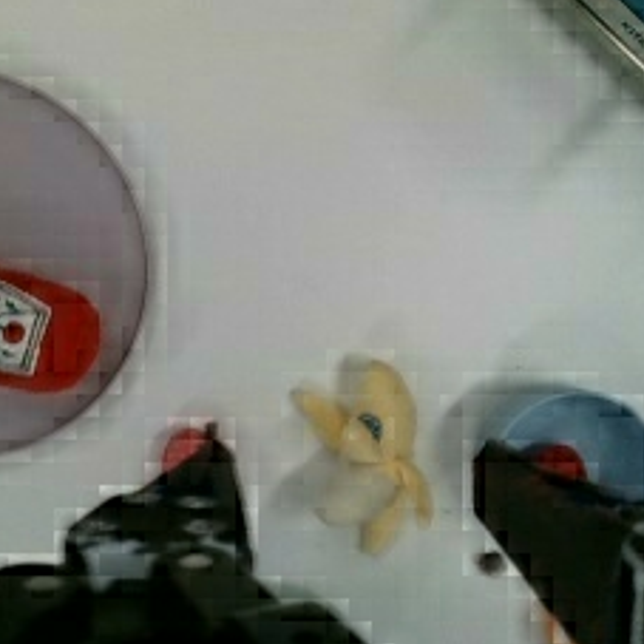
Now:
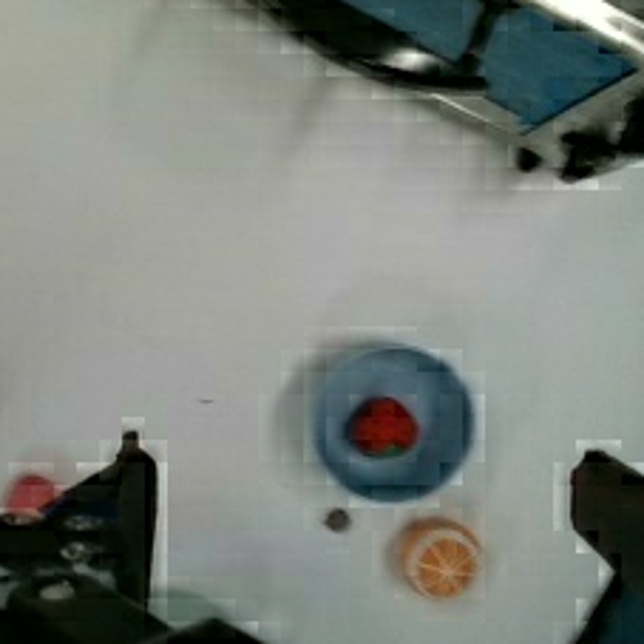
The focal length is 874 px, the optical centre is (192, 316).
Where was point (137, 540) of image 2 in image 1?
on the gripper
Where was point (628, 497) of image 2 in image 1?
on the gripper
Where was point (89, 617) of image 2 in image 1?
on the gripper
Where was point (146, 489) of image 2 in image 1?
on the gripper
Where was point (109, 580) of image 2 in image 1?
on the gripper
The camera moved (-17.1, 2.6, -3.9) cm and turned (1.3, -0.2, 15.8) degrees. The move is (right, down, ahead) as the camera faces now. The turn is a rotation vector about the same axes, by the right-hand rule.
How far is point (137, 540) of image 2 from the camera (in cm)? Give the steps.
Match in image 1: it moves with the camera, so can't triangulate
Estimated depth: about 12.1 cm
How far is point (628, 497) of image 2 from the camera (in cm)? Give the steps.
Match in image 1: it moves with the camera, so can't triangulate
Estimated depth: about 15.0 cm
